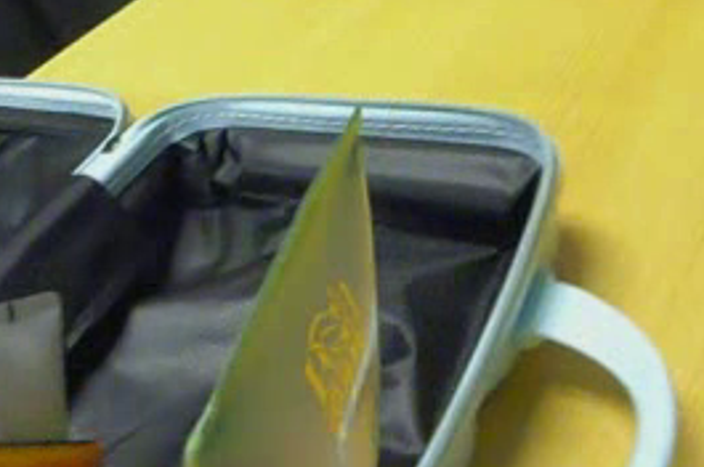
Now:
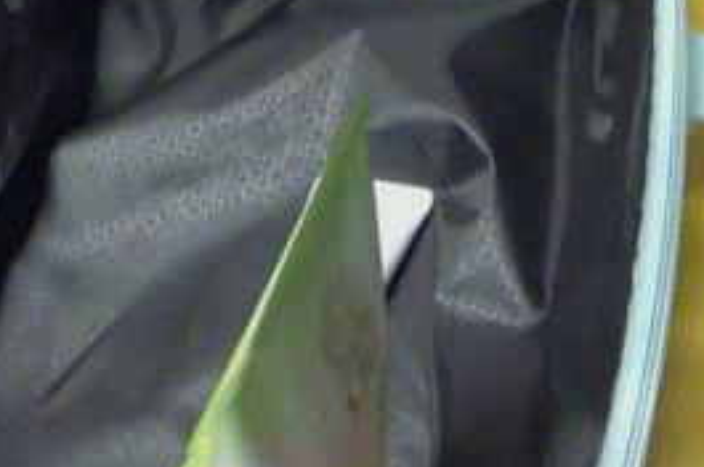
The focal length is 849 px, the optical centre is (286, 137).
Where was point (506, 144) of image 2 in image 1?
[427, 343]
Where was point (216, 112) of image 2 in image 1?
[246, 299]
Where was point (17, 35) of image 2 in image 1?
[124, 226]
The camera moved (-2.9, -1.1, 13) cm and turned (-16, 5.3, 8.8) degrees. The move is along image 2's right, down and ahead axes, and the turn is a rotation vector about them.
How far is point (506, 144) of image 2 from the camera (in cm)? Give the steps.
Match in image 1: (427, 343)
Lens distortion: too large to triangulate
Depth by eye ≈ 24.3 cm
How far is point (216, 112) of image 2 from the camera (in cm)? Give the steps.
Match in image 1: (246, 299)
Lens distortion: too large to triangulate
Depth by eye ≈ 28.7 cm
